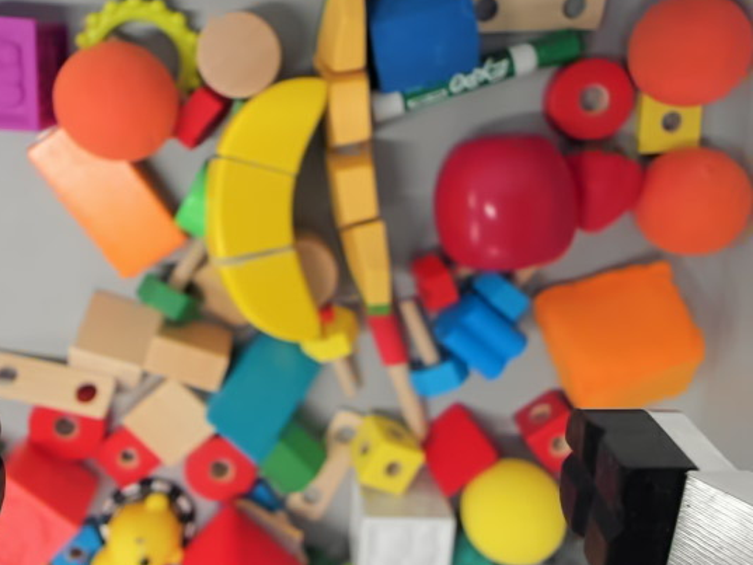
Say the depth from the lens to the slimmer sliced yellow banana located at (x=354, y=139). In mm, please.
Around 373 millimetres.

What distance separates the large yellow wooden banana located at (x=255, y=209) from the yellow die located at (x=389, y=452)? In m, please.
Around 0.182 metres.

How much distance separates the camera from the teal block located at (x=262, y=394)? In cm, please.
Around 42.0 centimetres.

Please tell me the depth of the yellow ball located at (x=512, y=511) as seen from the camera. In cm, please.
Around 42.8 centimetres.

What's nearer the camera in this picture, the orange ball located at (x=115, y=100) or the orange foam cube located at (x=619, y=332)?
The orange ball.

